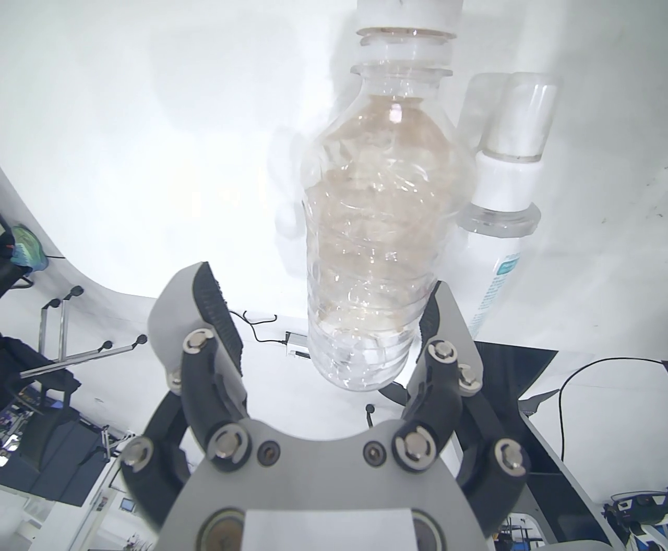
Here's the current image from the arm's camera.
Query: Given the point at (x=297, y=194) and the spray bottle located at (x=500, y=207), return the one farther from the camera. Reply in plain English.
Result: That would be the point at (x=297, y=194).
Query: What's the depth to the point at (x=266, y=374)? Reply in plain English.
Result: 1580mm from the camera.
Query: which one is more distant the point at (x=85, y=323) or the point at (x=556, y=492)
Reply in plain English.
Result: I think the point at (x=85, y=323).
